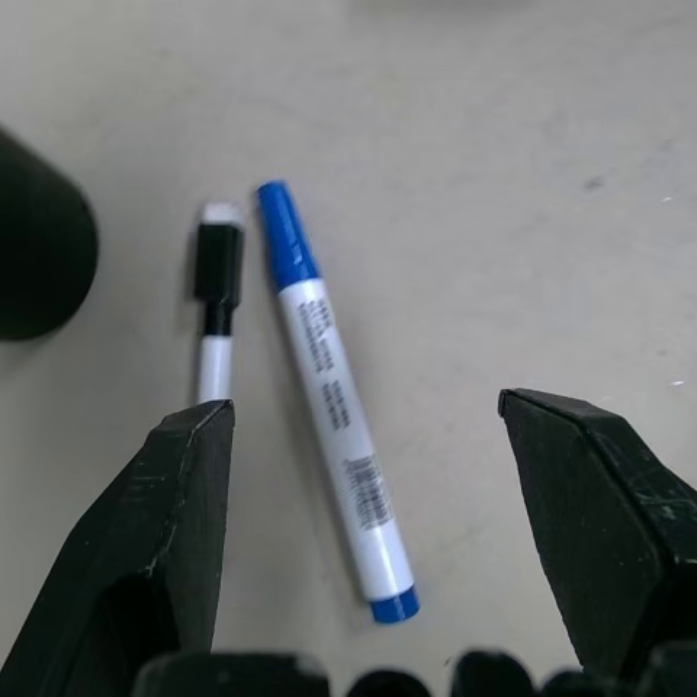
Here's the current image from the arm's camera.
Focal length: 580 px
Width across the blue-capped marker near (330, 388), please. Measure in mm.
14 mm
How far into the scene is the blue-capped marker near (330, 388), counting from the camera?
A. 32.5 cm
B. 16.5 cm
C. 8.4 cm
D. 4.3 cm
B
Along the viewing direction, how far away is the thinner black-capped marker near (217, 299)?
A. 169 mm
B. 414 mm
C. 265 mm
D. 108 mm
A
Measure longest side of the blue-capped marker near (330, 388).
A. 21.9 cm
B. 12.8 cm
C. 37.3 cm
B
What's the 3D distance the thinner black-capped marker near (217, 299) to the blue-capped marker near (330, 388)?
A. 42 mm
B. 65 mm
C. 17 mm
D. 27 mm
A
